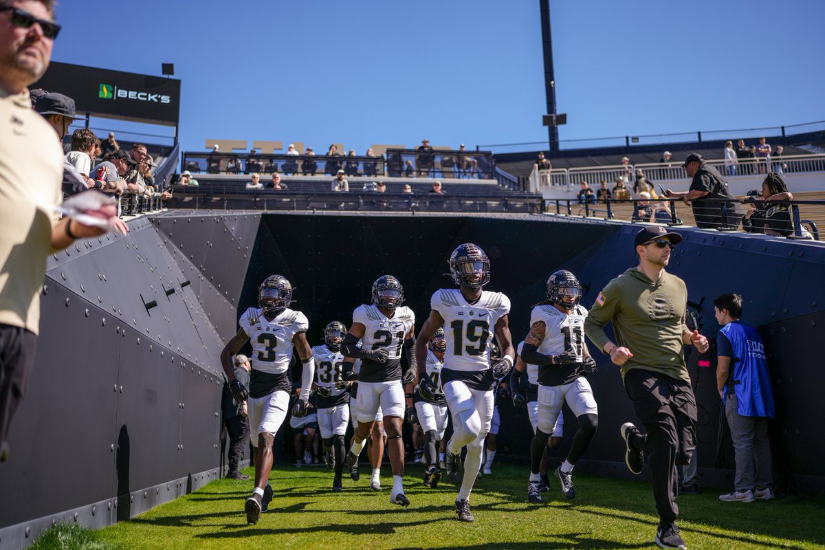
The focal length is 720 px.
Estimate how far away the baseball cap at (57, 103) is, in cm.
509.0
